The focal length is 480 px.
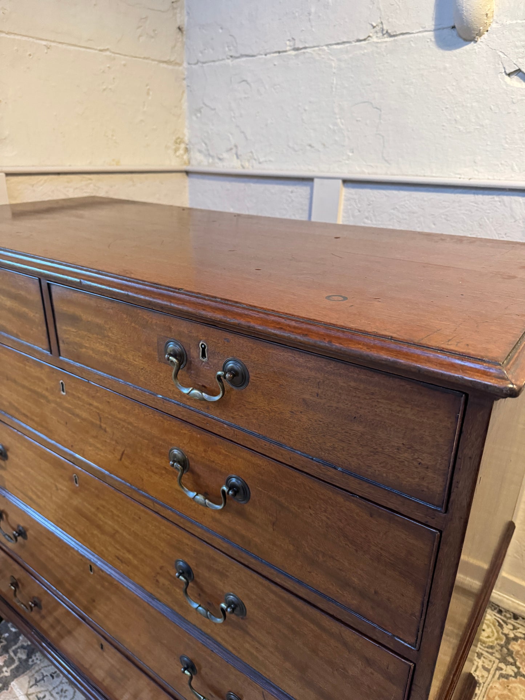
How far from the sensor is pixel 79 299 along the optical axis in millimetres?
742

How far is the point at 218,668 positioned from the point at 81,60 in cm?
159

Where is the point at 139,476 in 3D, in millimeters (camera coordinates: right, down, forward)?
(-199, 204, 776)

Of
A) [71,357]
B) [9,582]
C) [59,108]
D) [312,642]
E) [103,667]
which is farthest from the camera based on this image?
[59,108]

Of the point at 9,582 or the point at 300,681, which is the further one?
the point at 9,582

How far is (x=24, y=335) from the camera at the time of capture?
87 cm

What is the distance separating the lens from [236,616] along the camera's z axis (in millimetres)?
708

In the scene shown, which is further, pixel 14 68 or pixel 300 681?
pixel 14 68

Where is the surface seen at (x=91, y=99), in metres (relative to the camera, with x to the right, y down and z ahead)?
(-0.53, -0.77, 1.48)

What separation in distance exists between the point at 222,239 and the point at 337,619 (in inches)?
26.4

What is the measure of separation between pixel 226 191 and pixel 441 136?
768mm

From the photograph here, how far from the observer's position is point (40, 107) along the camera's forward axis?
1.37 m

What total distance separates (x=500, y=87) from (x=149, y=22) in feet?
3.64

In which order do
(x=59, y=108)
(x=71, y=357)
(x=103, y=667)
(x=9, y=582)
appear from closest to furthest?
(x=71, y=357), (x=103, y=667), (x=9, y=582), (x=59, y=108)

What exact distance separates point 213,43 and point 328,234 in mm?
985

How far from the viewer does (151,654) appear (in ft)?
2.92

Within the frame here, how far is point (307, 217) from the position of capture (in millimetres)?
1535

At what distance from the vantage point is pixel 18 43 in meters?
1.28

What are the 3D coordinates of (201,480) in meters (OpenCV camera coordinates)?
(-0.09, 0.19, 0.68)

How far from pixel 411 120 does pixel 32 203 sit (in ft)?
3.51

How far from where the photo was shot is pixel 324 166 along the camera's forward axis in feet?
4.72

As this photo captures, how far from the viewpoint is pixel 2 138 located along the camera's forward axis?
131 cm

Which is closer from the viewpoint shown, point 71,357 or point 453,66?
point 71,357
